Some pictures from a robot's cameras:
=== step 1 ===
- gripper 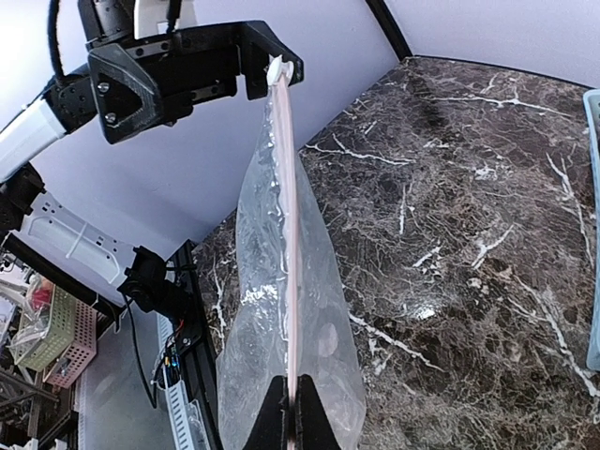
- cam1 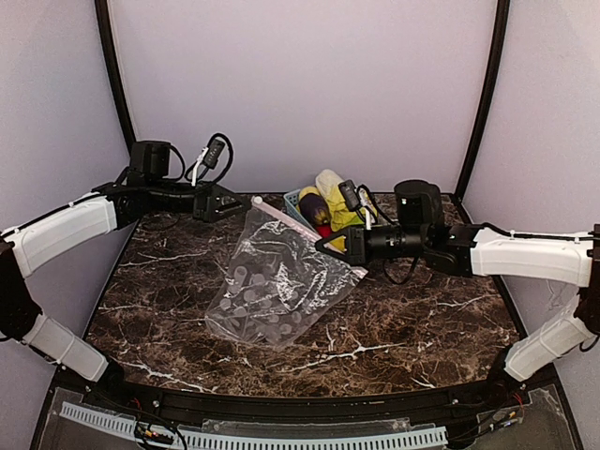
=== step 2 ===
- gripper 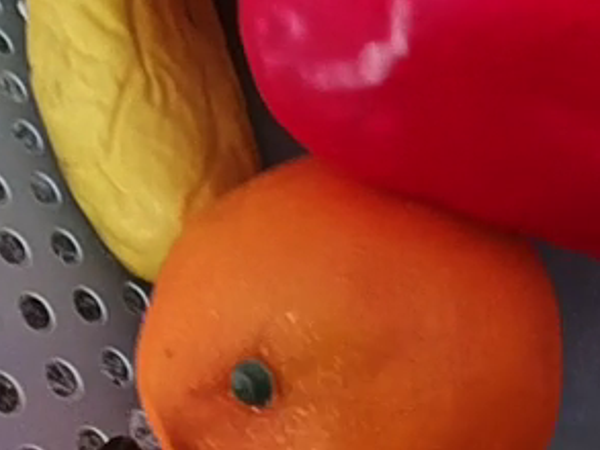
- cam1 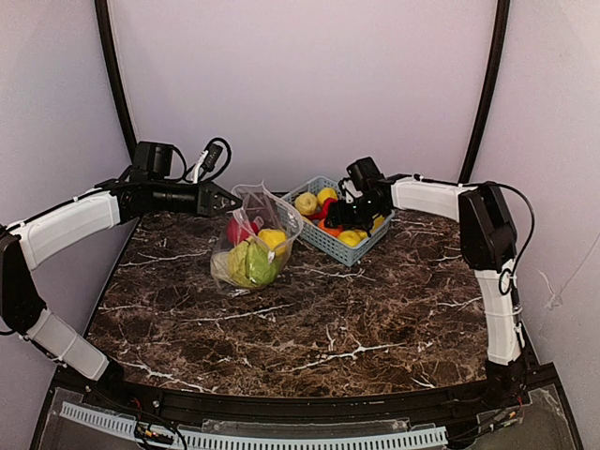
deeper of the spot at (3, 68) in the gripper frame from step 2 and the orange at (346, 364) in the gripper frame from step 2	the spot at (3, 68) in the gripper frame from step 2
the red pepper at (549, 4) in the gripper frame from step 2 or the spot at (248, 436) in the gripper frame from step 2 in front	the red pepper at (549, 4) in the gripper frame from step 2
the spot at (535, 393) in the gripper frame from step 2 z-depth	9.8 centimeters
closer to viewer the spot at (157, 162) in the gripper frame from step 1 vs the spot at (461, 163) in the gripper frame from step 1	the spot at (461, 163) in the gripper frame from step 1
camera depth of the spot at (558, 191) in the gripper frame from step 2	9.2 centimeters
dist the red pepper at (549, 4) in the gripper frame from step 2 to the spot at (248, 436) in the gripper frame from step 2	7.0 centimeters
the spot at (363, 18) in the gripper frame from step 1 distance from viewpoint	65.0 centimeters
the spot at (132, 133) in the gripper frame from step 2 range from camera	13.8 centimeters
